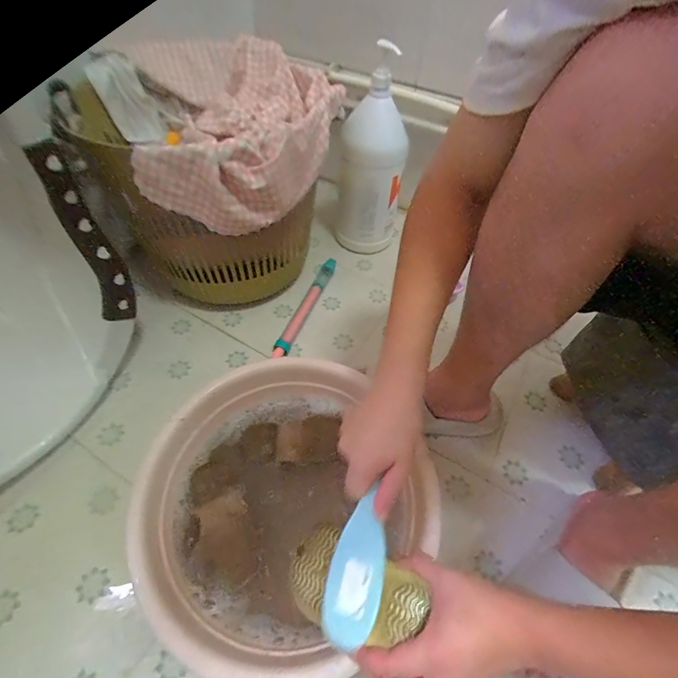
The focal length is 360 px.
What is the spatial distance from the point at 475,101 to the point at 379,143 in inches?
17.67

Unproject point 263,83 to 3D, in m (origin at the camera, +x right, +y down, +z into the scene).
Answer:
(-0.139, -0.475, 0.667)

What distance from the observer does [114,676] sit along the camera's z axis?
0.423m

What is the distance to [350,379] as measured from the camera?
530mm

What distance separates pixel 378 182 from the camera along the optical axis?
742 millimetres

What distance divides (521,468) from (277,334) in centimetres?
50.0

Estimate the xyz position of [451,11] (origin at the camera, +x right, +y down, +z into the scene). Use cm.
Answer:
(21.5, -62.5, 68.5)

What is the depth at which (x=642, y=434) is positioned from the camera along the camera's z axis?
1.512 feet

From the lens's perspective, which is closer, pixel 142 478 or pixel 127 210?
pixel 142 478

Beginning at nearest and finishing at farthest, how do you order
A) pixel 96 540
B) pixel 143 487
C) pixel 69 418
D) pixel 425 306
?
1. pixel 425 306
2. pixel 143 487
3. pixel 96 540
4. pixel 69 418

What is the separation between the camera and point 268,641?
0.377m

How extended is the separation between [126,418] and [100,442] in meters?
0.050

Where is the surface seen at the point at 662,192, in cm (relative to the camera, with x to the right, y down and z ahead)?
(22.7, -10.3, 25.2)

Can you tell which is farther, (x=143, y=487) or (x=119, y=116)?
(x=119, y=116)

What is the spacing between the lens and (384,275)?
836 millimetres

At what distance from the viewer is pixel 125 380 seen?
2.140 ft

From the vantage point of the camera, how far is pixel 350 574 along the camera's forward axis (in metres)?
0.329

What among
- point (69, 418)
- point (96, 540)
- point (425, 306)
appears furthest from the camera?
point (69, 418)

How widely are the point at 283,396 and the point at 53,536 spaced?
0.371m

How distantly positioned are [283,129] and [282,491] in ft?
1.617

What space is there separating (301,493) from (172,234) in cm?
44.3

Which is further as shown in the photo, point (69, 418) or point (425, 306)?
point (69, 418)

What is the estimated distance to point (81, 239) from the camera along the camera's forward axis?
1.649ft
